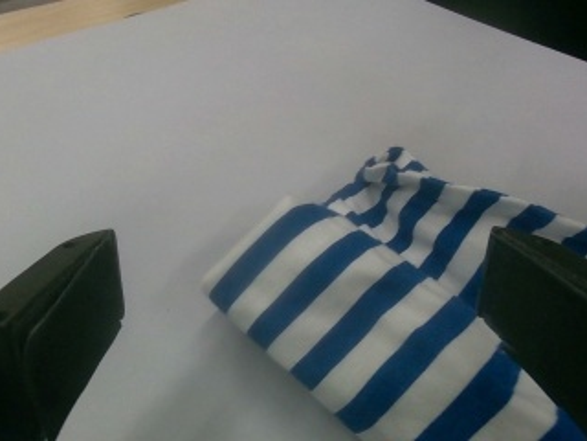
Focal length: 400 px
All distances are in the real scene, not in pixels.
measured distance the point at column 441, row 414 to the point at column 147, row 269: 12.1 centimeters
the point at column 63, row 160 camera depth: 19.8 centimeters
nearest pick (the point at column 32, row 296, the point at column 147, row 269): the point at column 32, row 296
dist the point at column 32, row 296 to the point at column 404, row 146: 22.9 centimeters
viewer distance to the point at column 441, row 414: 12.2 centimeters
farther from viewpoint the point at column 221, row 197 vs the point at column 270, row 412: the point at column 221, row 197
